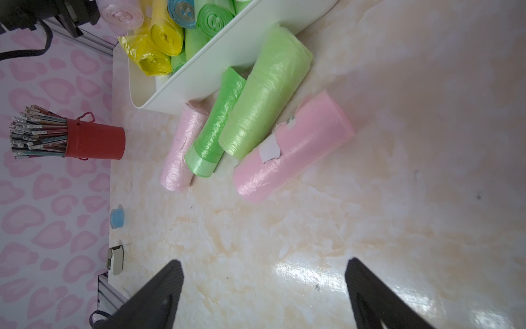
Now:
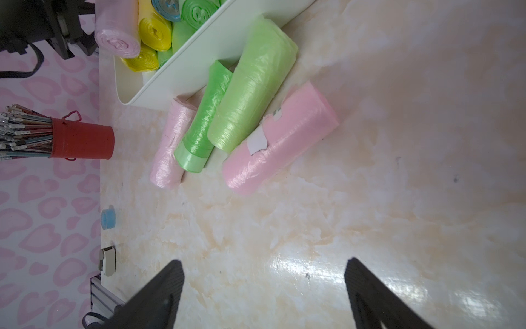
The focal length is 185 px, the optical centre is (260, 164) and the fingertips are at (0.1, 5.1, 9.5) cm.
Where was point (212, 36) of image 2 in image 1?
[227, 43]
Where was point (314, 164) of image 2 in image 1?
[327, 173]
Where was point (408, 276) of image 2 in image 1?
[425, 295]
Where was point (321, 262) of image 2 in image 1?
[332, 274]
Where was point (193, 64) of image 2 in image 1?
[207, 70]
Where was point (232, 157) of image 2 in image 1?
[243, 164]
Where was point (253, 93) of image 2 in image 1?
[266, 100]
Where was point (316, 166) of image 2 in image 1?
[328, 175]
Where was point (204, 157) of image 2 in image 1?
[214, 162]
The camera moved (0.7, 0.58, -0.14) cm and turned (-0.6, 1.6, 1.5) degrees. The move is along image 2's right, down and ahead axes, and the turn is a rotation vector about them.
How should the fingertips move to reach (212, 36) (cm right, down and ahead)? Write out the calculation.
Same point in image 1: (227, 43)
Lens distortion: small
With the camera's turn undone = (227, 43) rotated by (0.6, -1.6, -1.5) degrees = (218, 41)
Disparity in x = 218 − 212 = 6 px, too small to triangulate
Estimated depth ≈ 20.2 cm
Right of the camera ≈ -5.2 cm
Down from the camera ≈ -13.1 cm
From the fingertips = (right, down, depth) − fingertips = (-5.2, -13.1, 20.2) − (0.1, 5.1, 9.5) = (-5.3, -18.2, 10.7) cm
Between the fingers? no
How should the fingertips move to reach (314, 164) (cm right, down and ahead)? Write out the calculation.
Same point in image 1: (327, 173)
Lens distortion: small
With the camera's turn undone = (327, 173) rotated by (0.6, -1.6, -1.5) degrees = (321, 169)
Disparity in x = 321 − 314 = 7 px, too small to triangulate
Estimated depth ≈ 20.4 cm
Right of the camera = (x − centre x) × depth ÷ focal length = (314 − 260) × 20.4 ÷ 185 = 6.0 cm
Down from the camera = (y − centre y) × depth ÷ focal length = (164 − 164) × 20.4 ÷ 185 = 0.0 cm
From the fingertips = (right, down, depth) − fingertips = (6.0, 0.0, 20.4) − (0.1, 5.1, 9.5) = (5.9, -5.1, 10.9) cm
Between the fingers? no
